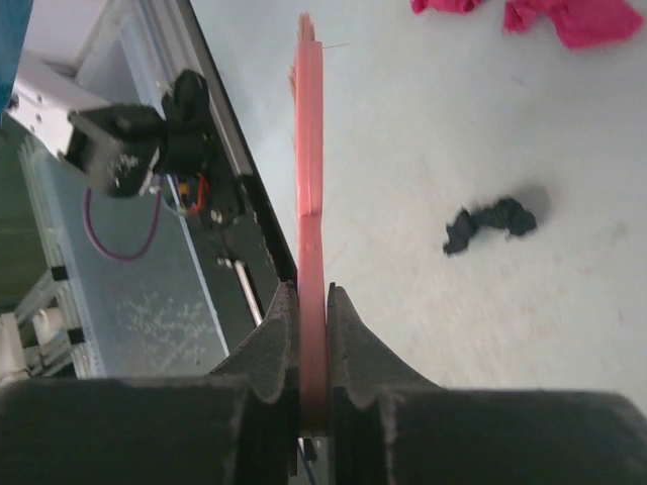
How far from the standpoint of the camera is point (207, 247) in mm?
533

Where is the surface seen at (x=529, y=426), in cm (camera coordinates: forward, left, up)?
(3.3, -1.6, -1.4)

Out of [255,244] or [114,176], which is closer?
[114,176]

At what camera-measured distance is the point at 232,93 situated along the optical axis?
49.3 cm

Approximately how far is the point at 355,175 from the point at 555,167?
0.17 metres

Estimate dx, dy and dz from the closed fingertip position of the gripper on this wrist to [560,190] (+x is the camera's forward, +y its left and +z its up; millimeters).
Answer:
(148, -164, 53)

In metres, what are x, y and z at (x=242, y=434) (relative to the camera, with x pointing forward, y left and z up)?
(0.032, 0.006, -0.014)

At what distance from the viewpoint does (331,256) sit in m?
0.42

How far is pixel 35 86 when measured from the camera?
40.2 centimetres

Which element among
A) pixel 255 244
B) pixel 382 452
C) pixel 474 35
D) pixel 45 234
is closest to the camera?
pixel 382 452

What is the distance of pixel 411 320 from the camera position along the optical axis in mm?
375

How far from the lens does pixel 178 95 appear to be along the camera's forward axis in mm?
535

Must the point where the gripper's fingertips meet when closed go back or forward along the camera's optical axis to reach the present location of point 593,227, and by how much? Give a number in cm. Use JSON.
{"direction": "forward", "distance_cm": 13.7}

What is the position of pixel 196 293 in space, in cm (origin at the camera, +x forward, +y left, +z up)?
(55.5, 16.2, -6.5)

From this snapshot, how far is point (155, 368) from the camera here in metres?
0.64

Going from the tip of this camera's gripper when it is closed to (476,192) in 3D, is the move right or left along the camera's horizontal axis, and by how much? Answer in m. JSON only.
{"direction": "right", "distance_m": 0.119}

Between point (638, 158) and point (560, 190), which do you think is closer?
point (638, 158)

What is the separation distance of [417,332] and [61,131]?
14.93 inches

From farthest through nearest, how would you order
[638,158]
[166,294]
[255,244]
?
[166,294], [255,244], [638,158]

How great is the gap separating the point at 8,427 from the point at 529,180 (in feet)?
1.08

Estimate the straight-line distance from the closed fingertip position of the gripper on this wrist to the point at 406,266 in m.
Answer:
0.24

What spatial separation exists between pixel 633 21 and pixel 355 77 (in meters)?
0.21

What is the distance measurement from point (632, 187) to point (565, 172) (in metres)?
0.04

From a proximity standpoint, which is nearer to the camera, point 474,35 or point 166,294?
point 474,35

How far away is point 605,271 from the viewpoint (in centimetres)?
28.5

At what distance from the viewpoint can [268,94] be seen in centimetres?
45.8

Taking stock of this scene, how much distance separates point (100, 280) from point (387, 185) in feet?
1.83
